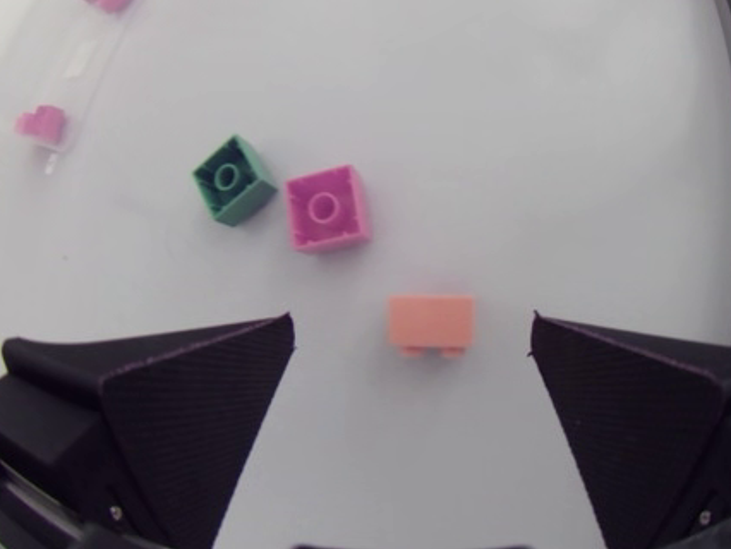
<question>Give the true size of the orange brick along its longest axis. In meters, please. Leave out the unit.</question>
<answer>0.032</answer>
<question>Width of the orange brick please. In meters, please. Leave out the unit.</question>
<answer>0.020</answer>
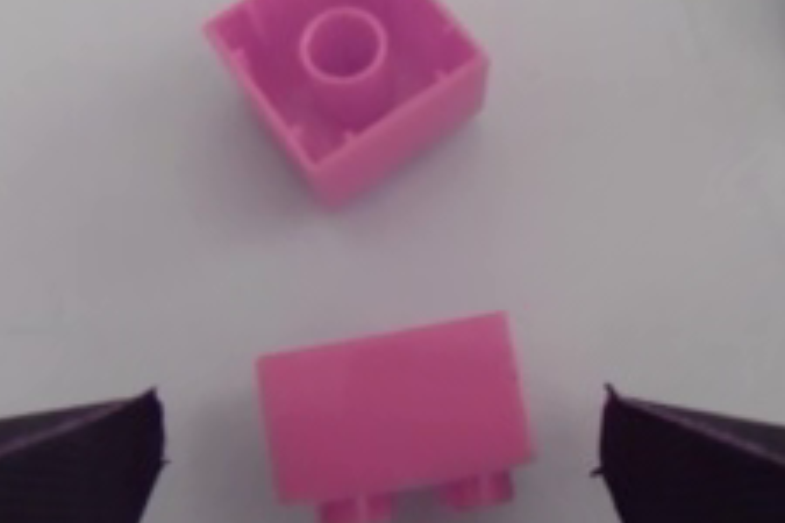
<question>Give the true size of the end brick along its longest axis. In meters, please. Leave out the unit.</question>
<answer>0.030</answer>
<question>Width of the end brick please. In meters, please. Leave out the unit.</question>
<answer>0.019</answer>
